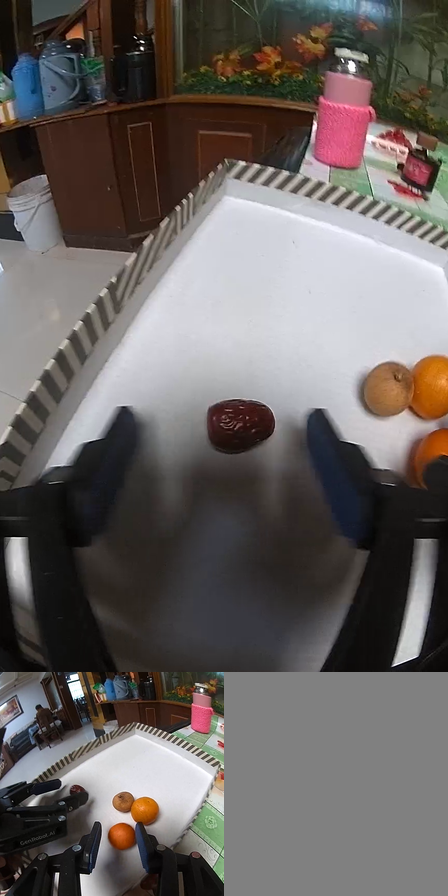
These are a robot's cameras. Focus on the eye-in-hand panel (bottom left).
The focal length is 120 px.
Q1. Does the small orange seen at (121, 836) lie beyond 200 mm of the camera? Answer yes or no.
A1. No.

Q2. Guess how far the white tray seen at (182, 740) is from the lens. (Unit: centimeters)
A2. 19.7 cm, roughly.

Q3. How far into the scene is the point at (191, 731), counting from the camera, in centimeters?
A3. Around 31.6 cm.

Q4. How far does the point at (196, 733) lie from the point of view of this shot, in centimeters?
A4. Maybe 30.6 cm.

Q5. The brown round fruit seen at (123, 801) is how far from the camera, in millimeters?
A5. Maybe 143 mm.

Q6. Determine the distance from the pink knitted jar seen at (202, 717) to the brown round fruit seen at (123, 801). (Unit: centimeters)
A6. I'd say 39.6 cm.

